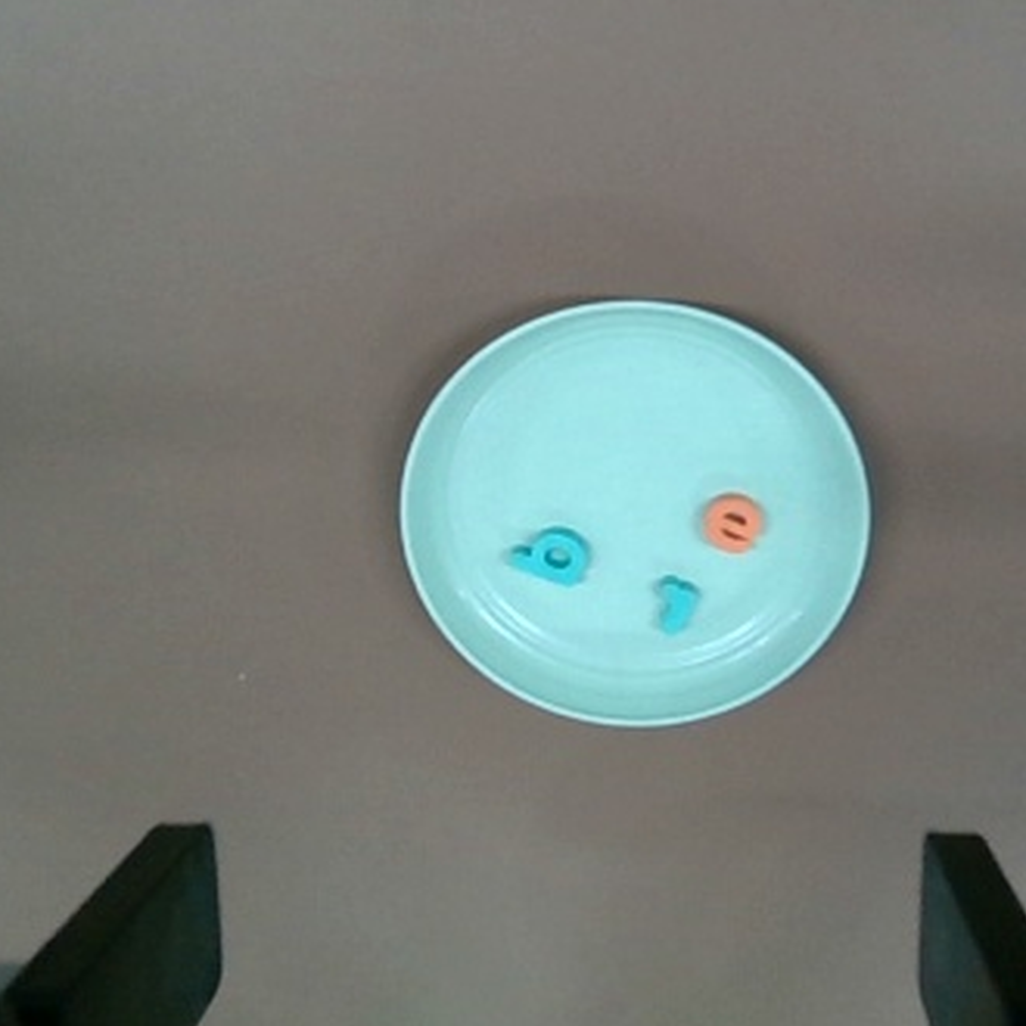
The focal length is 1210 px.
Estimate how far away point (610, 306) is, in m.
0.477
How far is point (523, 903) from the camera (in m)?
0.609
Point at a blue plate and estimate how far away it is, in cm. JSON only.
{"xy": [586, 558], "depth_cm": 53.4}
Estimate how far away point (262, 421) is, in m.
0.522
